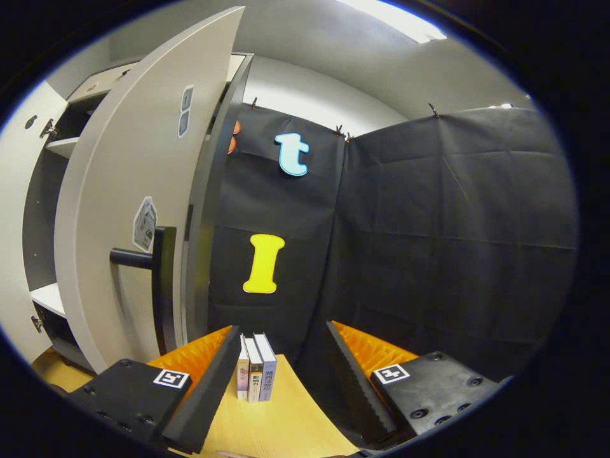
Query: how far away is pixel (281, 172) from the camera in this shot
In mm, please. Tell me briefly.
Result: Close to 1012 mm.
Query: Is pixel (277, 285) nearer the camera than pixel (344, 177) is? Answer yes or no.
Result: Yes.
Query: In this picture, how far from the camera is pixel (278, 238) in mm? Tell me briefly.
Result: That's 1022 mm.
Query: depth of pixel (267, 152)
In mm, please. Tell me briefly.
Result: Estimated at 958 mm.
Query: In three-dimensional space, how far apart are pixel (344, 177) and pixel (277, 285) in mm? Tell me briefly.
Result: Straight line: 815 mm.
